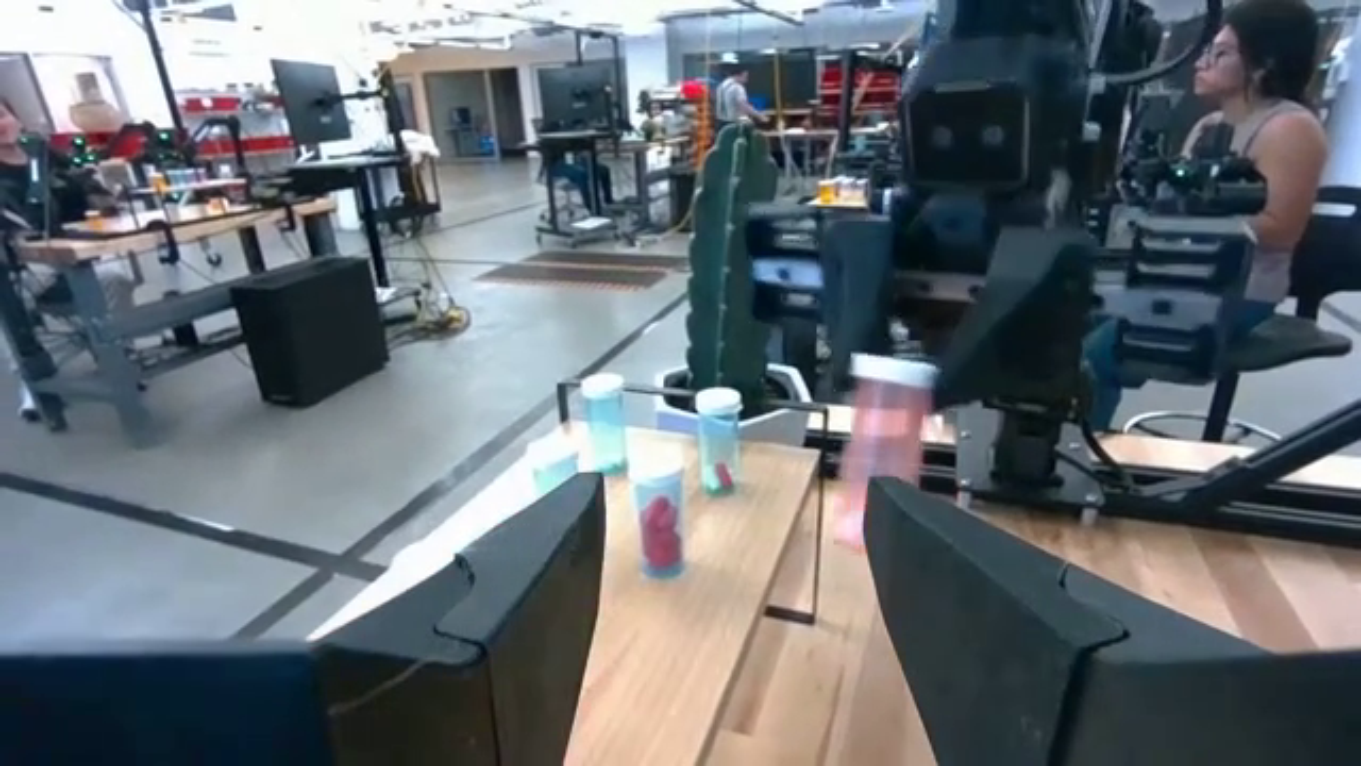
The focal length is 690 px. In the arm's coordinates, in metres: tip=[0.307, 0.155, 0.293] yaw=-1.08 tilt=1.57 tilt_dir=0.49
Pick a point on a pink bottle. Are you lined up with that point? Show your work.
Pink bottle: at (896, 381)
Where the gripper would land if lowered vertically: below the picture
Offset right in the picture ≈ 0.052 m
Offset up in the picture ≈ 0.102 m
Picture right, in the arm's axes = (cos(yaw), sin(yaw)) = (cos(-1.08), sin(-1.08)) = (0.471, -0.882)
Picture up, in the arm's axes = (-sin(yaw), cos(yaw)) = (0.882, 0.471)
Move = offset right * picture right + offset up * picture up = 0.052 * (0.471, -0.882) + 0.102 * (0.882, 0.471) = (0.114, 0.002) m
Goal = tip + move = (0.307, 0.155) + (0.114, 0.002) = (0.421, 0.157) m
Distance to move = sqrt(0.114^2 + 0.002^2) = 0.114 m
Lined up (within 0.02 m)? 0.114 >= 0.02, so no
